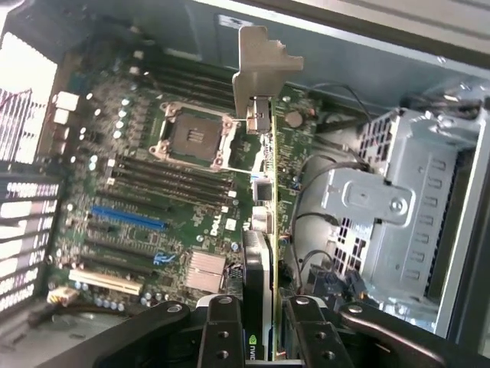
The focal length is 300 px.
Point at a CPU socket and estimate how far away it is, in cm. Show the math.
Position in the image: (196, 133)
Endpoints: (161, 129), (229, 144)
Apparent size = sqrt((229 - 161)**2 + (144 - 129)**2) = 70 px
Real size ~ 8.6 cm
Distance = focal length * real size / apparent size = 300 * 8.6 / 70 = 36.9 cm
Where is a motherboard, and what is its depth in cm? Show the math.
Position in the image: (165, 187)
Endpoints: (139, 305), (202, 64)
Apparent size = sqrt((202 - 139)**2 + (305 - 64)**2) = 249 px
Real size ~ 30.8 cm
Distance = focal length * real size / apparent size = 300 * 30.8 / 249 = 37.1 cm
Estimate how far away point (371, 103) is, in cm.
37.1
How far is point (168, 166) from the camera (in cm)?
37.2
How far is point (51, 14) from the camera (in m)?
0.272
